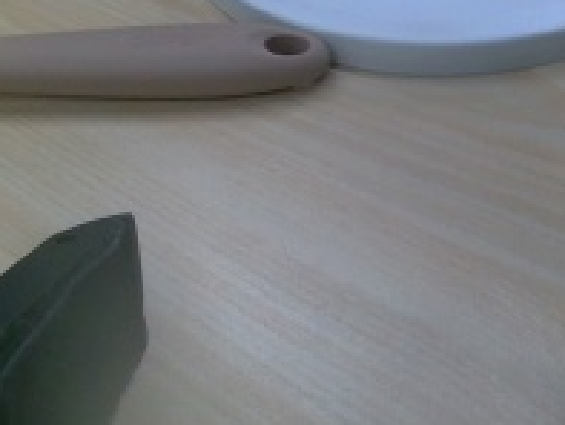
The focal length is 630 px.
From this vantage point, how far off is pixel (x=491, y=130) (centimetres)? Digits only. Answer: 16.2
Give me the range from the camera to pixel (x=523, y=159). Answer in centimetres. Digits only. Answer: 15.5
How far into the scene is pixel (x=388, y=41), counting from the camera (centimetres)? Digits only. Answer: 17.4
